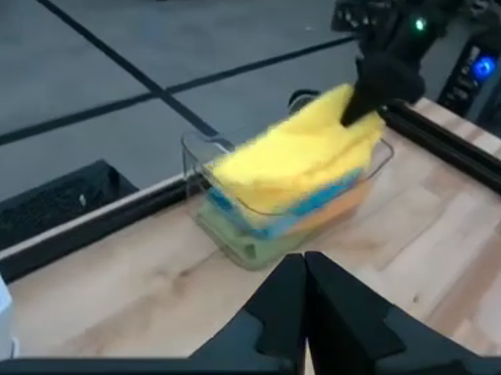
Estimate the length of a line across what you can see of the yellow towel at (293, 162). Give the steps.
Physical size: about 20.3 cm
Edge pixels: (237, 198), (375, 112)
Apparent size = sqrt((375 - 237)^2 + (198 - 112)^2) = 163 px
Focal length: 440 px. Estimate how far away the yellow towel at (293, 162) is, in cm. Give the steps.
Distance = focal length * physical size / apparent size = 440 * 20.3 / 163 = 54.8 cm
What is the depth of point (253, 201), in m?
0.500
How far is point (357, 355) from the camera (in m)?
0.065
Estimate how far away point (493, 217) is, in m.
0.695
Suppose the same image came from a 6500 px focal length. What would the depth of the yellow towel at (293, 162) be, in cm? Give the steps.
Distance = focal length * physical size / apparent size = 6500 * 20.3 / 163 = 809.5 cm
